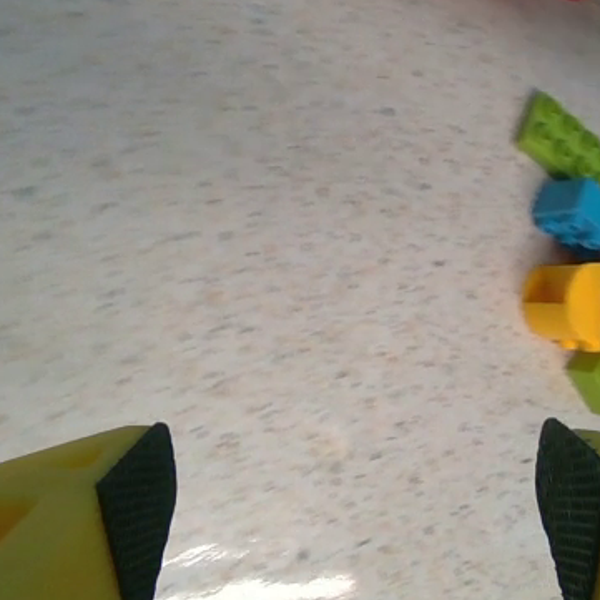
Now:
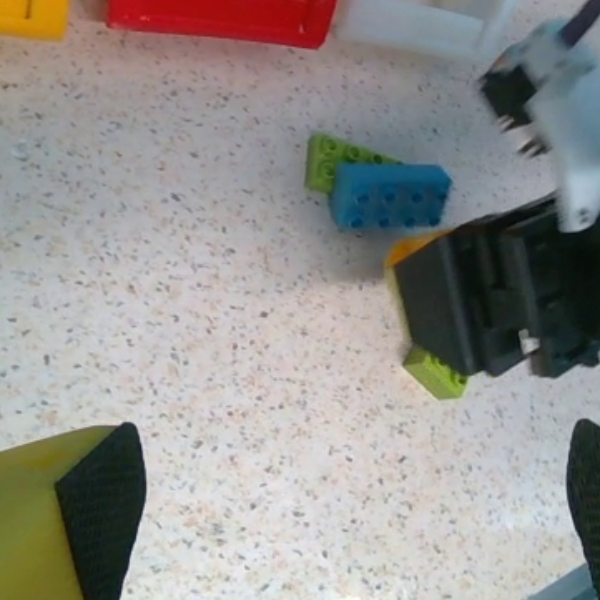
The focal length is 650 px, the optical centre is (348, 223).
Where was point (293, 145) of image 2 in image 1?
[513, 96]
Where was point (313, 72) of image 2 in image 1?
[552, 26]
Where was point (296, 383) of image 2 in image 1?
[450, 345]
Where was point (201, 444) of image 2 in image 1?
[345, 375]
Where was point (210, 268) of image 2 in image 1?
[401, 197]
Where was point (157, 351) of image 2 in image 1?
[329, 265]
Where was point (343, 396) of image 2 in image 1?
[489, 375]
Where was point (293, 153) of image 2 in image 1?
[510, 105]
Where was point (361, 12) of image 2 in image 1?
out of view
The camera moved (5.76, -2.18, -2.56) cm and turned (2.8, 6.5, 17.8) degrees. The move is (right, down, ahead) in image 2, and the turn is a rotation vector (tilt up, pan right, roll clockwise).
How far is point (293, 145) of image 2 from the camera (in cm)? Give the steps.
Match in image 1: (513, 96)
Lens distortion: small
Without the rotation = (513, 96) rotated by (-2.8, -6.5, -17.8) degrees = (396, 98)
Parallax in x = 396 − 293 = 103 px
Pixels from centre = 396 − 348 = 48 px
Depth = (focal length × move right − pixels from centre × move ahead) ÷ parallax = (650 × 5.76 − 48 × (-2.56)) ÷ 103 = (3744 − (-122.88)) ÷ 103 = 3866.88 ÷ 103 = 37.5 cm
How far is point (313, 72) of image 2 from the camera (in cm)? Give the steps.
Match in image 1: (552, 26)
Lens distortion: small
Without the rotation = (552, 26) rotated by (-2.8, -6.5, -17.8) degrees = (410, 24)
Parallax in x = 410 − 313 = 97 px
Pixels from centre = 410 − 348 = 62 px
Depth = (focal length × move right − pixels from centre × move ahead) ÷ parallax = (650 × 5.76 − 62 × (-2.56)) ÷ 97 = (3744 − (-158.72)) ÷ 97 = 3902.72 ÷ 97 = 40.2 cm
